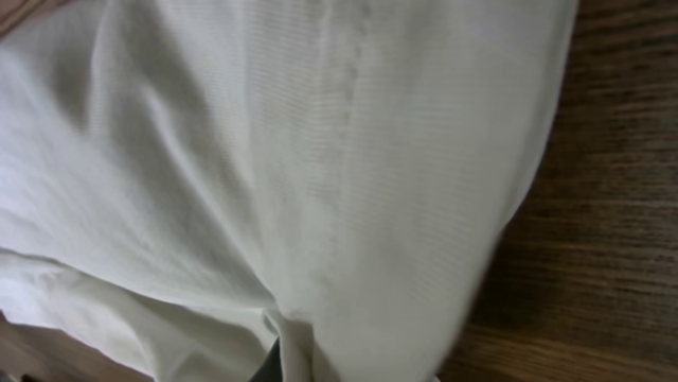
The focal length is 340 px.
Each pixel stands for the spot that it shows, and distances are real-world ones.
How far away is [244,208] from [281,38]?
1.76 inches

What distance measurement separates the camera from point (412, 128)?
6.2 centimetres

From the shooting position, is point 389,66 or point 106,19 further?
point 106,19

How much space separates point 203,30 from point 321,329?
0.241ft

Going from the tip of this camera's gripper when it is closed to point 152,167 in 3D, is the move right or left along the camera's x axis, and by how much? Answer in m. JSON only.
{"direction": "left", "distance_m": 0.055}

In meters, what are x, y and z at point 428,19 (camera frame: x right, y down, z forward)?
(0.015, -0.027, 0.054)

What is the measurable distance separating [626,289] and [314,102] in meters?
0.067

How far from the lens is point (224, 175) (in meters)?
0.089

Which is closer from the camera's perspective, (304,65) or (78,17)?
(304,65)

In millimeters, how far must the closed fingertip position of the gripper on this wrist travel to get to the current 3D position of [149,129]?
73

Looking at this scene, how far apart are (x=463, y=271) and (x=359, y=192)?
0.027m

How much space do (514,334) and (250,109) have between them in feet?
0.255

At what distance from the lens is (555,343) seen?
74mm

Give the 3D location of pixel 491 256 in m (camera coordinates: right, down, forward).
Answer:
(0.032, 0.014, 0.070)

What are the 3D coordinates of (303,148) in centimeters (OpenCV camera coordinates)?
(-0.7, -0.9, 7.3)

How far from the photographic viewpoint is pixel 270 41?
0.066 m

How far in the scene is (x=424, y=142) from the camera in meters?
0.062

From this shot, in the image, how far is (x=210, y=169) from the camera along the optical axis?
0.295 ft

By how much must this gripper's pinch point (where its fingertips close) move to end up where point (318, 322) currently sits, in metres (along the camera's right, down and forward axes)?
(-0.004, -0.002, -0.009)

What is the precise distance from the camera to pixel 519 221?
0.211ft

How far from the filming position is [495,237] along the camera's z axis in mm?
67

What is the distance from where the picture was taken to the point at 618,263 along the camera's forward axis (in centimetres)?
6.0

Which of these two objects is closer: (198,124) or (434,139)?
(434,139)
